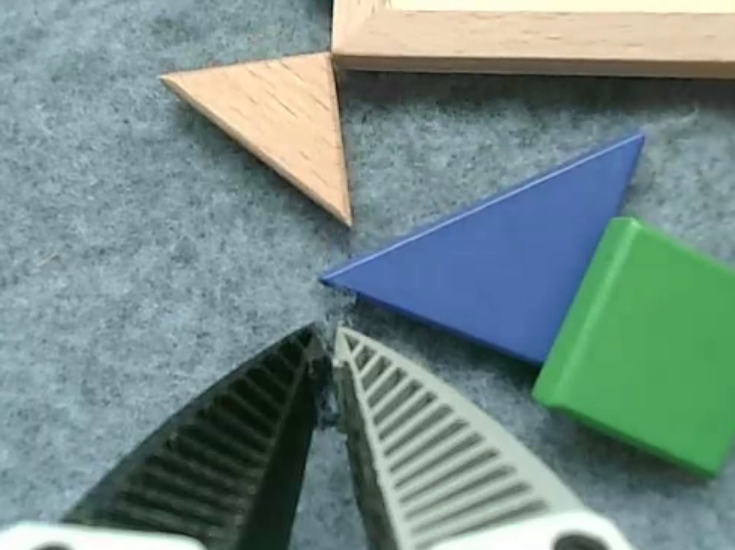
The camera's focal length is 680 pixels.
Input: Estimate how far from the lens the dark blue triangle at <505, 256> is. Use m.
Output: Roughly 0.127 meters.
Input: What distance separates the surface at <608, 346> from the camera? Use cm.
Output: Somewhere near 11.9 centimeters.
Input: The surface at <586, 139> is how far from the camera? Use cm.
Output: 13.5 centimeters or so.
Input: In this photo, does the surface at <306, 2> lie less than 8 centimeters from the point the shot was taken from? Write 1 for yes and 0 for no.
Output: 0
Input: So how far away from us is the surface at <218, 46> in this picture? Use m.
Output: It's about 0.141 meters away.
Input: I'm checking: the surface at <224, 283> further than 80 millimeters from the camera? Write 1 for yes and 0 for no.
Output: 1
